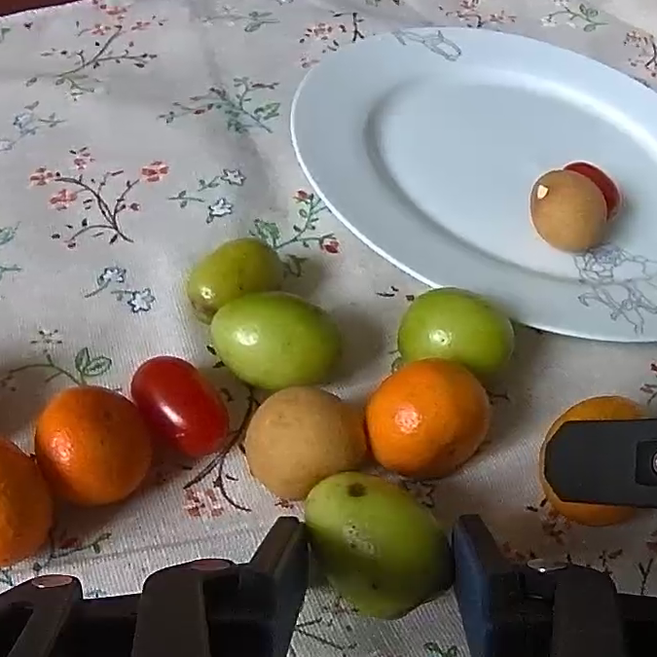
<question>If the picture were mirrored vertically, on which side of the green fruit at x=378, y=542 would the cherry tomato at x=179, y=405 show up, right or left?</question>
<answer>left</answer>
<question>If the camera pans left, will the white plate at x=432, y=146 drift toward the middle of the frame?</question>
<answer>no</answer>
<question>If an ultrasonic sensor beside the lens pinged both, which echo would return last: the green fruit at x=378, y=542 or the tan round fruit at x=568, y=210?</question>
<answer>the tan round fruit</answer>
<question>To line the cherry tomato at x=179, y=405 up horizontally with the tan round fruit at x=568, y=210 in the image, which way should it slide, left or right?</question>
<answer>right</answer>
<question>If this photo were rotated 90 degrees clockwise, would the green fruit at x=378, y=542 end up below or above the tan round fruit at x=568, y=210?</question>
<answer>above</answer>
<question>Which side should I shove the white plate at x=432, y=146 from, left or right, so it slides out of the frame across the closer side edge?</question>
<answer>left</answer>
